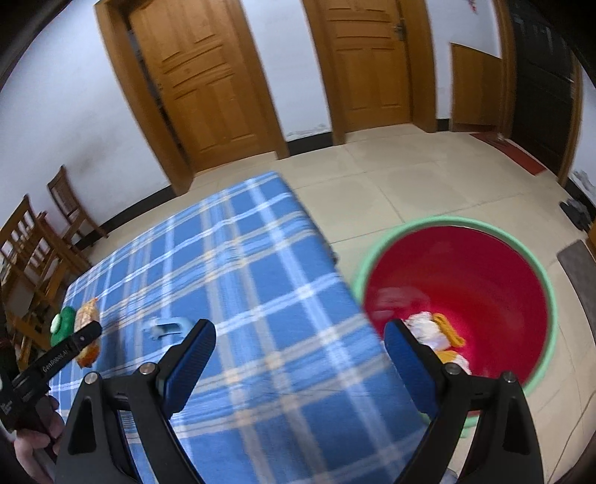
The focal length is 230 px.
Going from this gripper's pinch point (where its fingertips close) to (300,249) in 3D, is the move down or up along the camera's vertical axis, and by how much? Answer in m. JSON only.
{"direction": "up", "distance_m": 0.046}

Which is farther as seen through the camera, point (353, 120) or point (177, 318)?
point (353, 120)

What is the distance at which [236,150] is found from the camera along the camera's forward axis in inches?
69.34

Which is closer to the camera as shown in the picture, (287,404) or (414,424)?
(414,424)

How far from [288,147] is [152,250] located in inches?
59.78

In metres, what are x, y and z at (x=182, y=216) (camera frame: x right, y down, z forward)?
(-0.198, -0.073, 0.349)

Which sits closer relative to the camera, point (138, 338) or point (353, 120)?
point (138, 338)

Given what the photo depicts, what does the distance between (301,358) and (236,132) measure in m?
1.922

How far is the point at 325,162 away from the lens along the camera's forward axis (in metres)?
1.469

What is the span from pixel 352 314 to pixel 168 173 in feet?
6.212

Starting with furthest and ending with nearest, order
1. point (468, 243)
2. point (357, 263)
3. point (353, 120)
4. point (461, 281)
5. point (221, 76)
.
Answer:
1. point (353, 120)
2. point (221, 76)
3. point (357, 263)
4. point (461, 281)
5. point (468, 243)

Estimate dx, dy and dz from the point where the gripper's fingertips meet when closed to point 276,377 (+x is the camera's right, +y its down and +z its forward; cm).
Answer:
(-1.8, 5.4, 2.8)

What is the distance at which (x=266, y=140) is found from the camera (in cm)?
168.9

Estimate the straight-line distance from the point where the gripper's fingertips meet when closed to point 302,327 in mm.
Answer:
55

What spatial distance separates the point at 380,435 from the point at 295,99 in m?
1.706

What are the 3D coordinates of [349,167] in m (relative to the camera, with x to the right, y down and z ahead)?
(0.329, -0.591, 1.368)

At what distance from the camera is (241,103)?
4.718ft

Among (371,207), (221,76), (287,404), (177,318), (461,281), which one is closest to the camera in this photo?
(287,404)

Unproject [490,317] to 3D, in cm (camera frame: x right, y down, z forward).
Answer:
(30.2, 9.3, 25.7)

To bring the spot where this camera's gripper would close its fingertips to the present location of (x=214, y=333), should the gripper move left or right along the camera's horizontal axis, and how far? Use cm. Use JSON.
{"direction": "left", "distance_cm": 4.4}

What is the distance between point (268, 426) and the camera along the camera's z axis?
13.3 cm

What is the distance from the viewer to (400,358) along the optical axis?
0.286 feet

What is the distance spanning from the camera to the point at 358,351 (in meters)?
0.156

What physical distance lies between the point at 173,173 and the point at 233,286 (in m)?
1.782

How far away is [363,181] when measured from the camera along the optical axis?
48.99 inches

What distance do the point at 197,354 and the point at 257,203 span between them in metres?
0.255

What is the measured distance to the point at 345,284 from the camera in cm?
19.9
